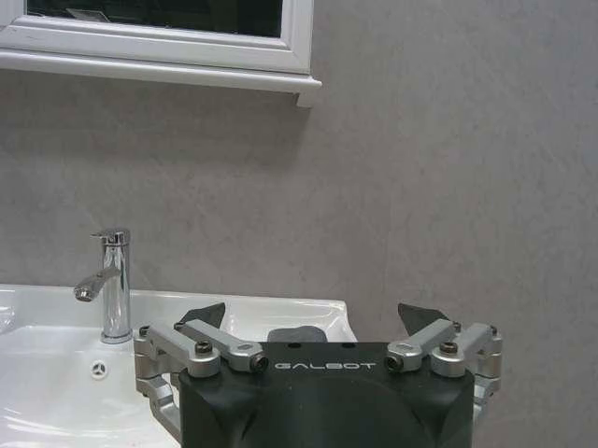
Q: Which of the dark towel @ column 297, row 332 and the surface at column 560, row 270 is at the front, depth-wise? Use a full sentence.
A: Measured from the camera, the closer of the dark towel @ column 297, row 332 and the surface at column 560, row 270 is the dark towel @ column 297, row 332.
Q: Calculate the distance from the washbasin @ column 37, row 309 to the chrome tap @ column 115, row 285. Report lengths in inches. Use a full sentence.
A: In the real scene, the washbasin @ column 37, row 309 and the chrome tap @ column 115, row 285 are separated by 7.1in, point to point.
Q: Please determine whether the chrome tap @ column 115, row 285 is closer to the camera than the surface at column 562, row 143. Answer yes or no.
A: Yes
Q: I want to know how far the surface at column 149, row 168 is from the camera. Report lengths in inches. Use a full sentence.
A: From the lens, the surface at column 149, row 168 is about 26.3in away.
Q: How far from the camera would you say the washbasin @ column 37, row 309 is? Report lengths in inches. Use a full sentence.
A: The scene depth at the washbasin @ column 37, row 309 is 25.4in.
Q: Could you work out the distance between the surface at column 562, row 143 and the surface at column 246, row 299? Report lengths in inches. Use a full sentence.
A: The direct distance between the surface at column 562, row 143 and the surface at column 246, row 299 works out to 27.3in.
